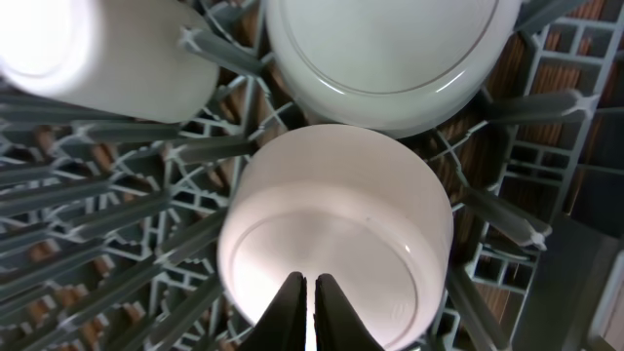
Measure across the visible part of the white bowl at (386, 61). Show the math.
Actual size ≈ 8.2 cm
Edge pixels: (280, 68), (490, 68)
Size in pixels = 490 - 280 = 210 px
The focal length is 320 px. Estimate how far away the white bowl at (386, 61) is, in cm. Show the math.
Depth = focal length × actual size / size in pixels = 320 × 8.2 / 210 = 12.5 cm
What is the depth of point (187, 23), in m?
0.164
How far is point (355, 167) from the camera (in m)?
0.127
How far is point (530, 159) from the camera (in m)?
0.194
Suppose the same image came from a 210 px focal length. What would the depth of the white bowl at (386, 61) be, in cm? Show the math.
Depth = focal length × actual size / size in pixels = 210 × 8.2 / 210 = 8.2 cm
